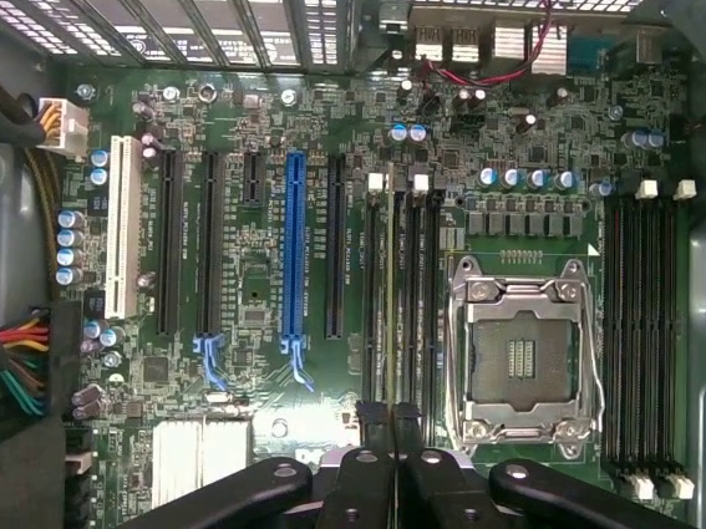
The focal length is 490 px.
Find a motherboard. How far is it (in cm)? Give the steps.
Location: (300, 248)
Endpoints: (70, 298), (685, 295)
Size in the image = √((685 - 70)² + (298 - 295)²) = 615 px
Physical size ≈ 31.1 cm
Distance from the camera = focal length · physical size / size in the image = 490 · 31.1 / 615 = 24.8 cm
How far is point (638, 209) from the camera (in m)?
0.251
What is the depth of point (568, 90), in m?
0.256
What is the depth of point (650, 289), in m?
0.249
